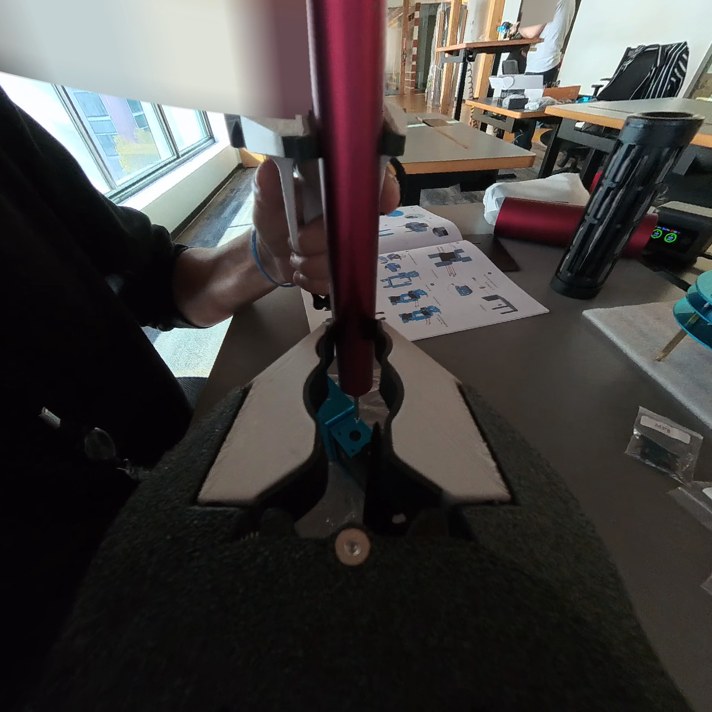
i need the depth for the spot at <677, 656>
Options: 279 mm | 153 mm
153 mm
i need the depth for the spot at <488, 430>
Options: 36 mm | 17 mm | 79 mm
79 mm
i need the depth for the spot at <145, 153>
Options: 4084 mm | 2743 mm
2743 mm
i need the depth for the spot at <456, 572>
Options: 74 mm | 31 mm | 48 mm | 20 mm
48 mm
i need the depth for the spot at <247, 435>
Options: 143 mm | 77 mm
77 mm
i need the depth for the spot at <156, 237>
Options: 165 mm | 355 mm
355 mm
